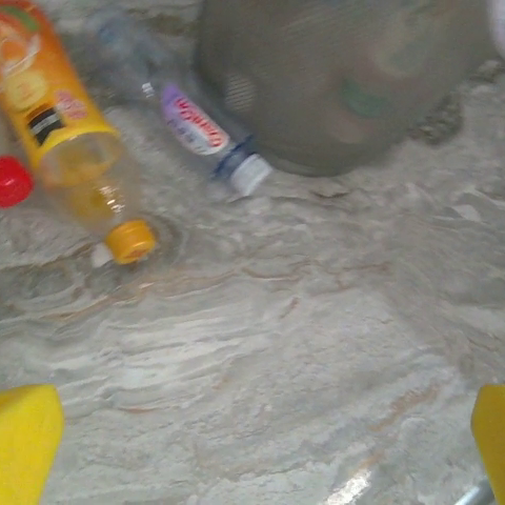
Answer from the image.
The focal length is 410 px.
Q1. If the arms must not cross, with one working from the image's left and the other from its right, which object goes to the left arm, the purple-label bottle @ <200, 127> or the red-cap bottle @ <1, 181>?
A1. the red-cap bottle

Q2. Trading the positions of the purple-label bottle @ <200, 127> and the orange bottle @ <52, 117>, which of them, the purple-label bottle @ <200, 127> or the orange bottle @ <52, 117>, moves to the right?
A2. the orange bottle

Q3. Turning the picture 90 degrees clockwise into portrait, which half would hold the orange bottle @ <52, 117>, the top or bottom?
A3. top

